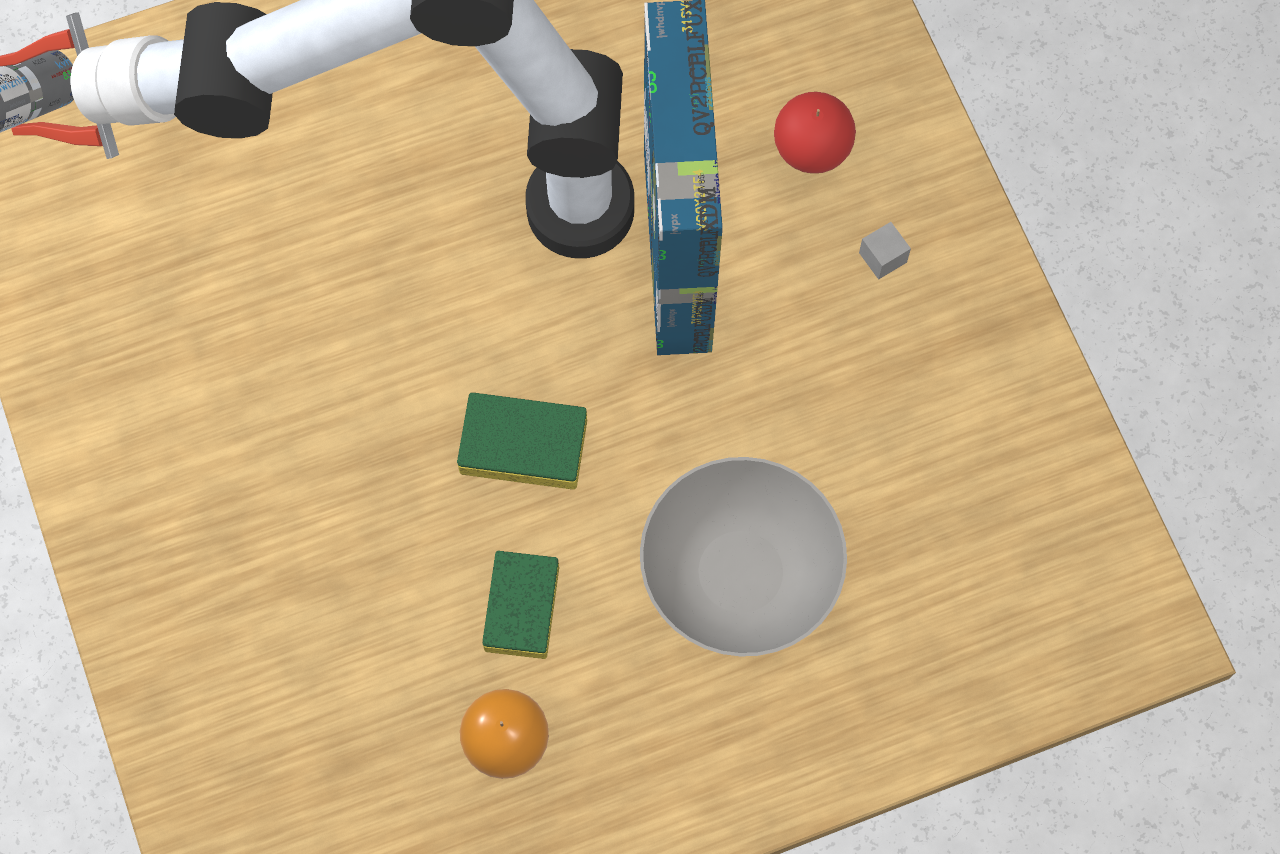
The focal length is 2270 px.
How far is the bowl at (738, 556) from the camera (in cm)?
196.1
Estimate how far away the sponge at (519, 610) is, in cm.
200.0
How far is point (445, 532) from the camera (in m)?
2.017
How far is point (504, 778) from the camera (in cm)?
191.3
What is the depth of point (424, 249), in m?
2.107
